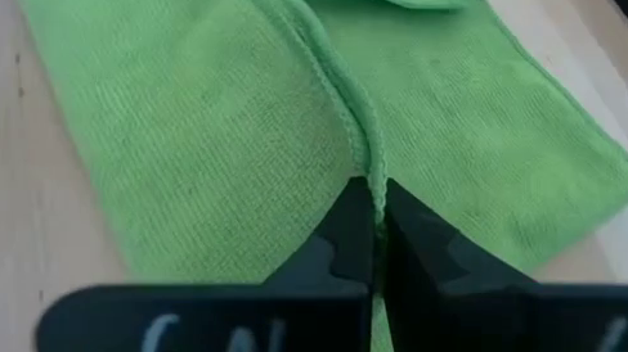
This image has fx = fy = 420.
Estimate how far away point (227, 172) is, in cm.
15.3
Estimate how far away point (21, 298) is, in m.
0.13
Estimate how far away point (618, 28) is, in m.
0.23
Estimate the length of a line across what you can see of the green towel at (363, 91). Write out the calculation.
Real size ≈ 21.8 cm
Opposite edges: (57, 96), (560, 88)
Apparent size = √((560 − 57)² + (96 − 88)²) = 503 px
